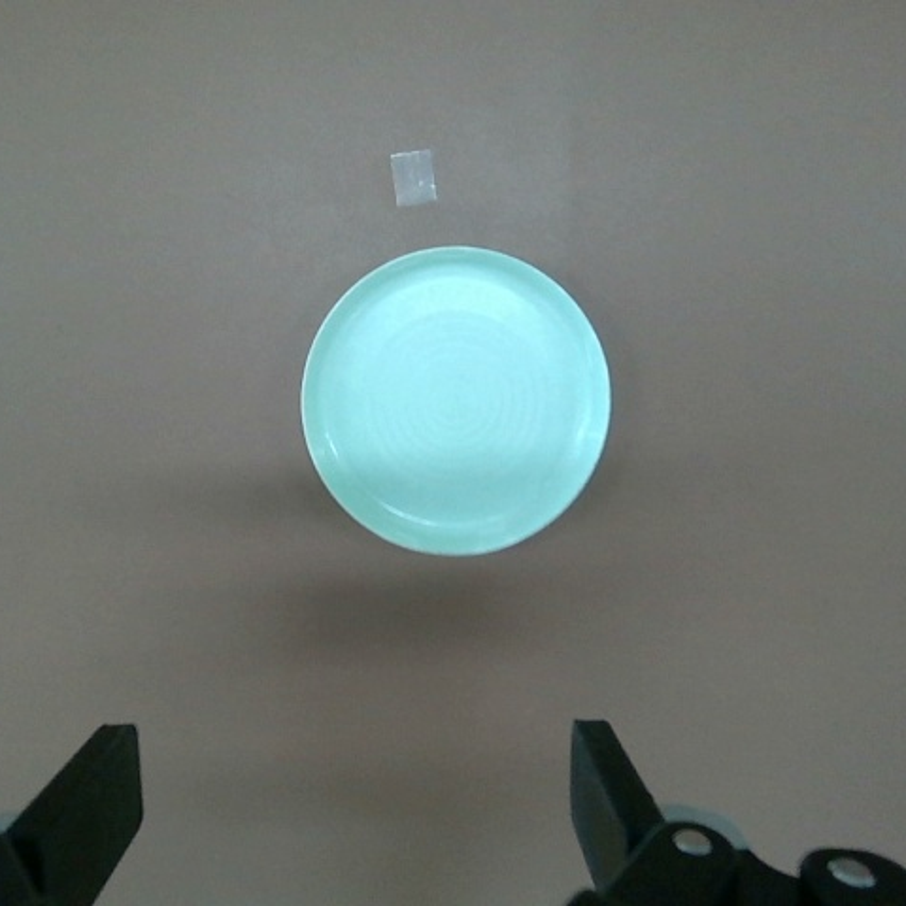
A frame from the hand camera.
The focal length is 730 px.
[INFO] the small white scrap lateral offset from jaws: 15 mm right.
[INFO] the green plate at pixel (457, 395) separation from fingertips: 306 mm.
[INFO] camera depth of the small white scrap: 427 mm.
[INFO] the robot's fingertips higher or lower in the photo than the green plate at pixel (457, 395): Lower.
